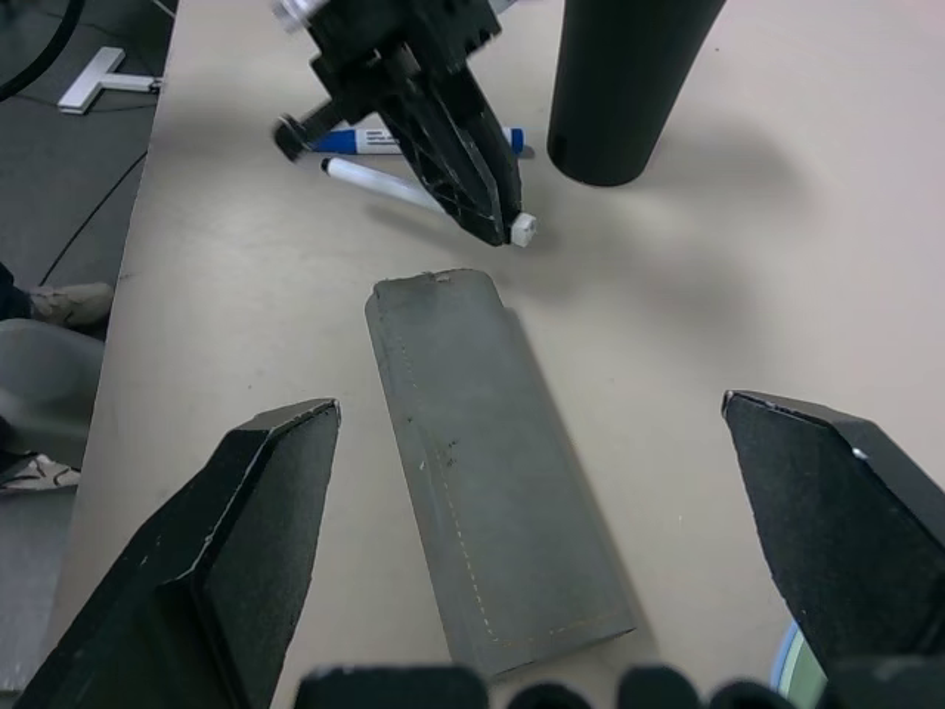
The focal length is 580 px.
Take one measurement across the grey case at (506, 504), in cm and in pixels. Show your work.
Actual span ≈ 15.5 cm
Endpoints: (444, 273), (547, 657)
Span in pixels = sqrt((547 - 444)^2 + (657 - 273)^2) = 398 px
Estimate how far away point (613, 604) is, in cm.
19.0
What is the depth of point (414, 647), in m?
0.196
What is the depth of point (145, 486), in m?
0.219
